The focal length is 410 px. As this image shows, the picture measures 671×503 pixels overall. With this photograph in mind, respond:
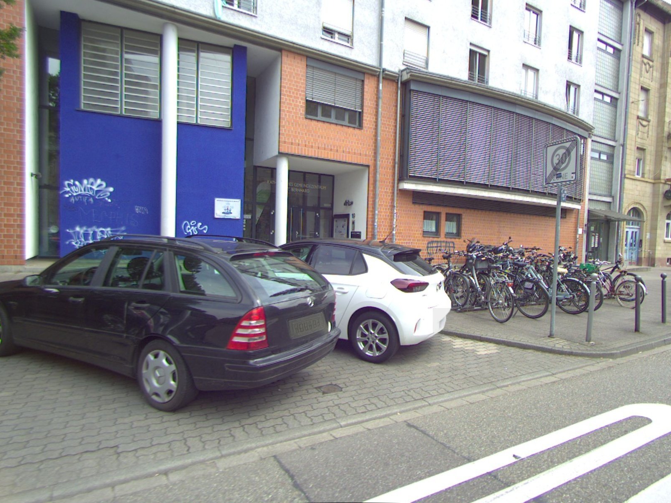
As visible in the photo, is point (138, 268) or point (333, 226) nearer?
point (138, 268)

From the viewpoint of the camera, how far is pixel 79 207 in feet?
40.3

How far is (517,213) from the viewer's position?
66.0ft

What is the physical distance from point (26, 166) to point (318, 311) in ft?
37.7

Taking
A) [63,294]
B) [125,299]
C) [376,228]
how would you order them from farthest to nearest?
1. [376,228]
2. [63,294]
3. [125,299]

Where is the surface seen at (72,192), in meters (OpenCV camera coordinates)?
(-7.58, -1.64, 12.22)

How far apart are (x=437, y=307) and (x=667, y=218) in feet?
104

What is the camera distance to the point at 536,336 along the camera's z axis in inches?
243

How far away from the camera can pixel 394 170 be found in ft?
53.3

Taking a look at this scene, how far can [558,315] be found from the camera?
7.64 m

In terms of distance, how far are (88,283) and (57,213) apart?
31.9 feet

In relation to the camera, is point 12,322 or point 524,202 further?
point 524,202

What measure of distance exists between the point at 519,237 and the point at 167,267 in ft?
64.8

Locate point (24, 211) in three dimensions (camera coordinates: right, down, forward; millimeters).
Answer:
(-8222, -1024, 11250)

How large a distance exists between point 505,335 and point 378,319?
2379mm

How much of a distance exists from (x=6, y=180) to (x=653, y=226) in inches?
1306

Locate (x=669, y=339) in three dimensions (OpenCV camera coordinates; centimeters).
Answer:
(550, 140, 659)

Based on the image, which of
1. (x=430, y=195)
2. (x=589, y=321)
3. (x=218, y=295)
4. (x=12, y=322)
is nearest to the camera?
(x=218, y=295)

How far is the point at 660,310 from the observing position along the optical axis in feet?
28.6

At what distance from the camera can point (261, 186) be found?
1679cm

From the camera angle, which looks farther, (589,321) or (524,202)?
(524,202)

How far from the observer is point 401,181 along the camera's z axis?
1609 cm

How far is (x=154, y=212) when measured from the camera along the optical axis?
12.9m
